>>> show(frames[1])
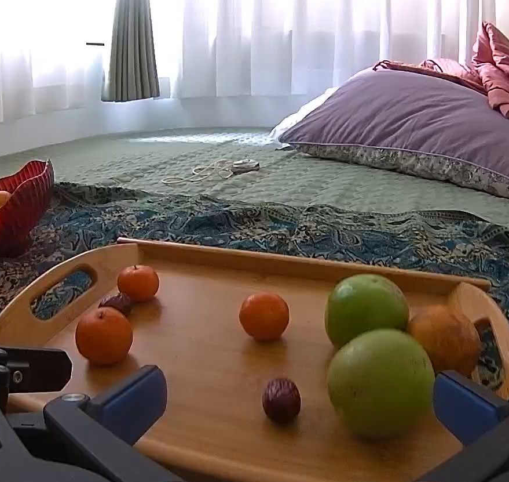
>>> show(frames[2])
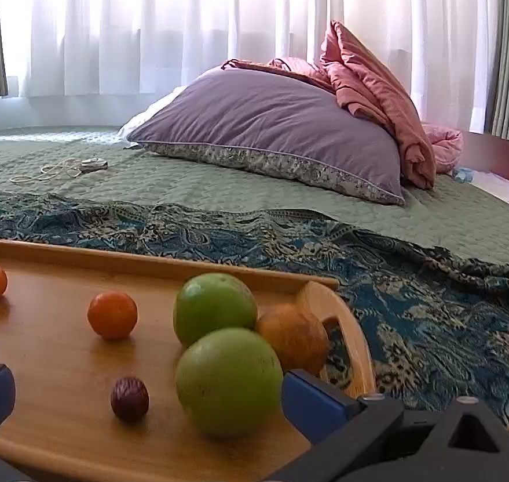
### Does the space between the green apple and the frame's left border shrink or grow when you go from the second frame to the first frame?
grow

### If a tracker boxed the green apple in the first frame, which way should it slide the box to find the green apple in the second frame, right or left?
left

